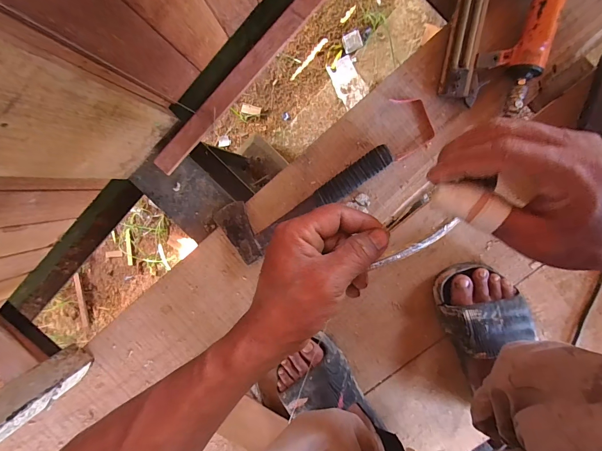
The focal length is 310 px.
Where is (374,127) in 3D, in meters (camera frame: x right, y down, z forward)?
(0.114, -0.151, 0.484)

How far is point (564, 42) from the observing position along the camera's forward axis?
0.450 metres

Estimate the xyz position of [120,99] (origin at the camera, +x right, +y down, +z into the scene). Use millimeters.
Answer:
(-215, -151, 373)

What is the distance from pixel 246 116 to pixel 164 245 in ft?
2.290

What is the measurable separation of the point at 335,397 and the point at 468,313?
23.4 cm

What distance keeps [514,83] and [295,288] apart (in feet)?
1.481

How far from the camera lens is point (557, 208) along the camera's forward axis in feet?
0.606

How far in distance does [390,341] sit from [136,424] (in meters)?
0.407

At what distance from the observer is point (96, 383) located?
0.573m

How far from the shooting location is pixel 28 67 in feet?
0.843

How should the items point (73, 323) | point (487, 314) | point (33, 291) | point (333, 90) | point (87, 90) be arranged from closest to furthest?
point (87, 90), point (487, 314), point (33, 291), point (333, 90), point (73, 323)

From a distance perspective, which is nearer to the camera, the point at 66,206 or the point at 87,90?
the point at 87,90

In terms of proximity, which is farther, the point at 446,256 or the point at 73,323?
the point at 73,323

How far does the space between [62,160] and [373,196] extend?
1.377 ft

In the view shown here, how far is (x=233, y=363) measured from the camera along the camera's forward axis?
0.224 m

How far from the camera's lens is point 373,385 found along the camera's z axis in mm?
535

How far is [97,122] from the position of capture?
1.210ft

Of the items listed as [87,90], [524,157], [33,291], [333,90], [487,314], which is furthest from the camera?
[333,90]

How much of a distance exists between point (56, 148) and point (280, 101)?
1.113 meters

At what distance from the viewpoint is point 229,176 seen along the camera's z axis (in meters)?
0.723

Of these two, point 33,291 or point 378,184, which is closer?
point 378,184

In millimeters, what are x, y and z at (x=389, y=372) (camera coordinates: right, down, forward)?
(151, 252, 534)

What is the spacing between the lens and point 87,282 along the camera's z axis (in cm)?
153.0
